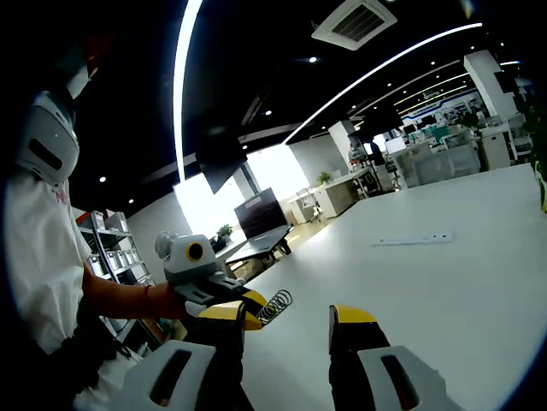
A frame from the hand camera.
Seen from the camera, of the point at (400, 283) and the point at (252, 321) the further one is the point at (400, 283).
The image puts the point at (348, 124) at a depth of 5179 mm.
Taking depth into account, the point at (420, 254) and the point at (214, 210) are 4111 mm apart.
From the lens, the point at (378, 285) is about 371 mm away.
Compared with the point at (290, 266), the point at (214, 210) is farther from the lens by 3232 mm.
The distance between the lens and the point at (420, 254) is 366 mm.
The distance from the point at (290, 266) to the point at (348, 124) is 5968 mm.
